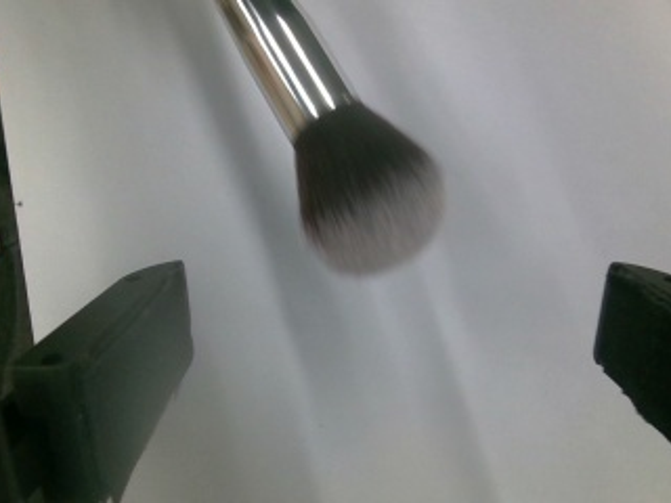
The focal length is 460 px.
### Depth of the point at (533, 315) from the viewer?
7.1 inches from the camera.

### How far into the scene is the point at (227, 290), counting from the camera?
Approximately 7.3 inches.

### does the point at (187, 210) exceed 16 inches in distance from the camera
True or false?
false

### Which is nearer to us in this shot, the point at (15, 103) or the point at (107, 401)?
The point at (107, 401), I think.

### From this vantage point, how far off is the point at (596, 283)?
7.1 inches from the camera.

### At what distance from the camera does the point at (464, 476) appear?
6.8 inches or so.

